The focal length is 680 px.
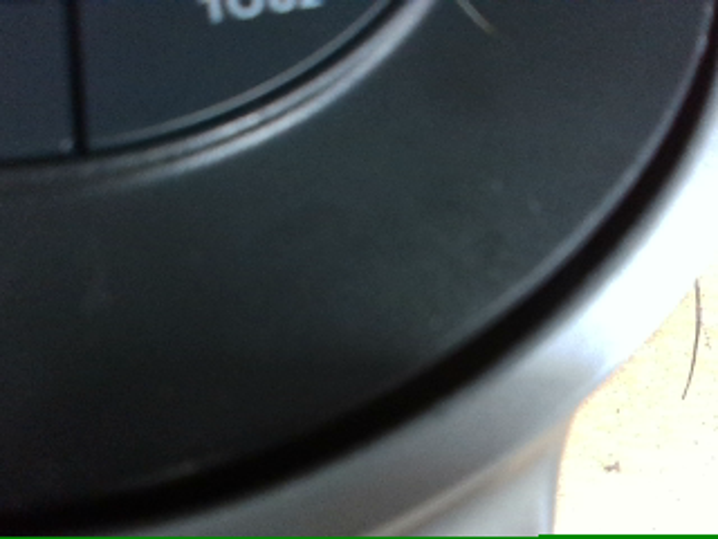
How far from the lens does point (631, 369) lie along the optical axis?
1.162 ft

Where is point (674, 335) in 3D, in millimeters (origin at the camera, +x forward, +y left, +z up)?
(361, -159, -35)

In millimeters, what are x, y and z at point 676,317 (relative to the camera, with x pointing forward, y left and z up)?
(365, -161, -26)

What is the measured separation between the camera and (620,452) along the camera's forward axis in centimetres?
33.9

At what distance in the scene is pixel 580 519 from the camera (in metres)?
0.327

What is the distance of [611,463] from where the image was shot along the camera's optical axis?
0.337m

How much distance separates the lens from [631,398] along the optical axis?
349 mm

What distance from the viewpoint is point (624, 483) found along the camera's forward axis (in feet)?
1.094

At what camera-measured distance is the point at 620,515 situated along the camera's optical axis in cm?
32.8

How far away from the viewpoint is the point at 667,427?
34.4cm

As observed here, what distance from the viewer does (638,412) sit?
0.346 meters
